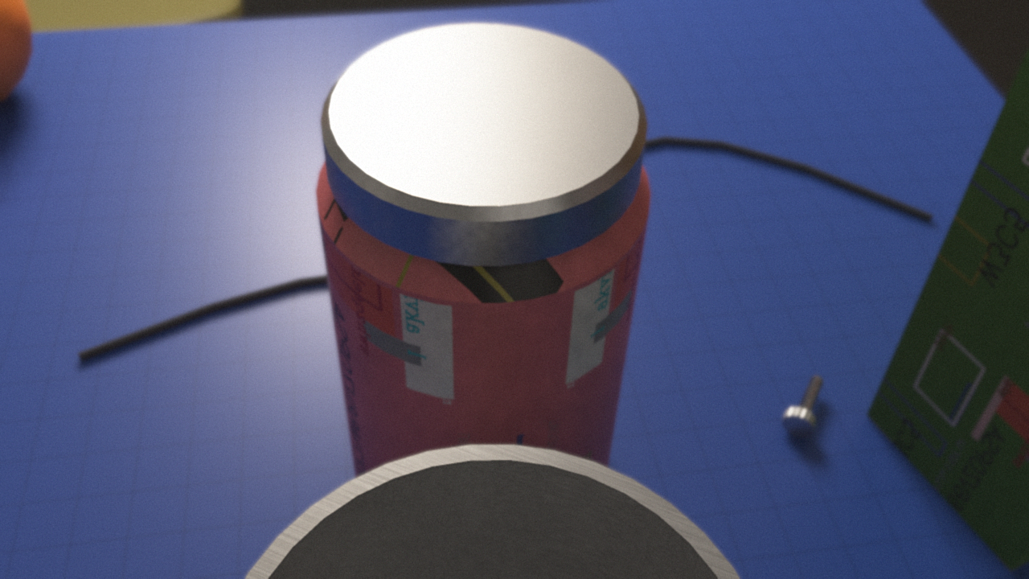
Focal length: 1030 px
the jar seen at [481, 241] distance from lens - 7.3 inches
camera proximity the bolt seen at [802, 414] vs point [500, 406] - point [500, 406]
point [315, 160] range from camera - 15.3 inches
